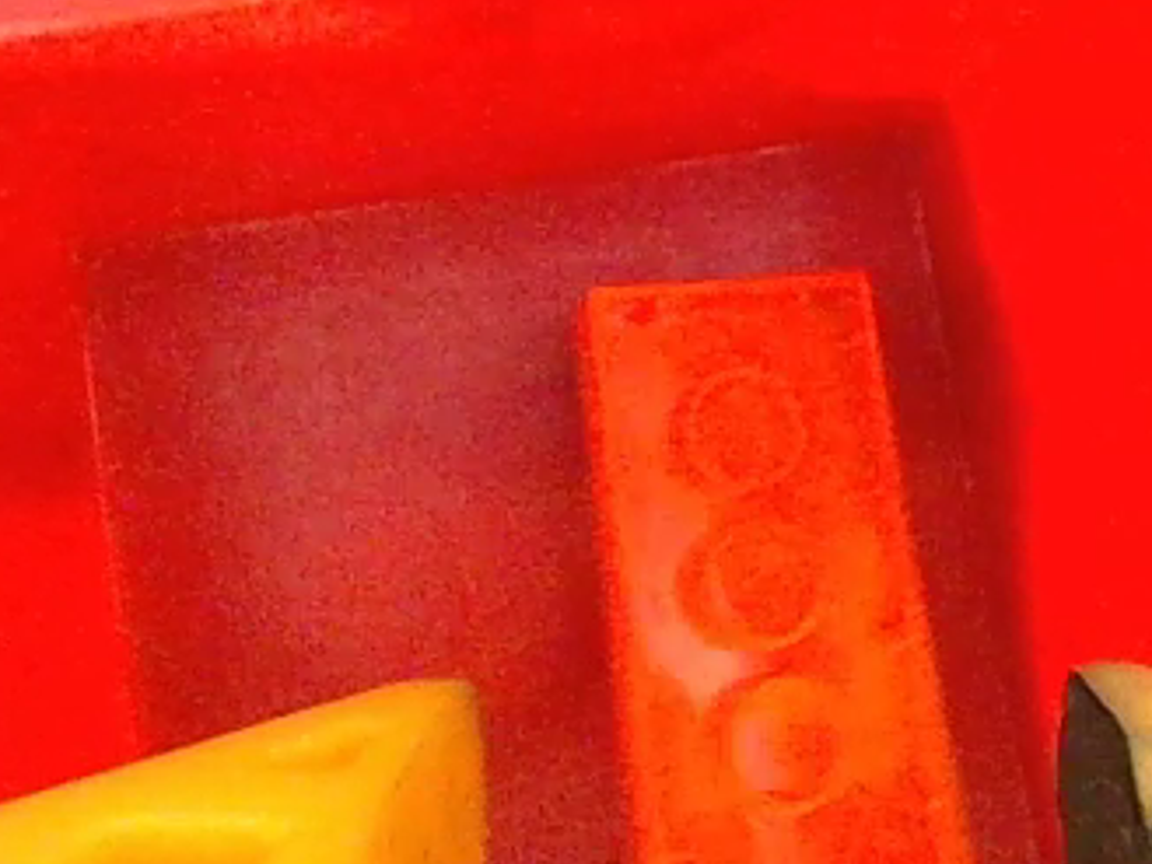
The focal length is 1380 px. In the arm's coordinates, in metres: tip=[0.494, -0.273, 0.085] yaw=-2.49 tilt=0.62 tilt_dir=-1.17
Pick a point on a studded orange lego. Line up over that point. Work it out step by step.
Studded orange lego: pixel (786, 753)
Where the gripper would land: (694, 654)
Error right in the image ~ 0.009 m
Error up in the image ~ -0.009 m
Image right, in the arm's axes = (cos(yaw), sin(yaw)) = (cos(-2.49), sin(-2.49)) = (-0.795, -0.606)
Image up, in the arm's axes = (-sin(yaw), cos(yaw)) = (0.606, -0.795)
Move = error right * image right + error up * image up = 0.009 * (-0.795, -0.606) + (-0.009) * (0.606, -0.795) = (-0.013, 0.002) m
Target = tip + move = (0.494, -0.273) + (-0.013, 0.002) = (0.481, -0.271) m
Distance to move = sqrt((-0.013)**2 + 0.002**2) = 0.013 m
Lined up already (within 0.02 m)? 0.013 < 0.02, so yes
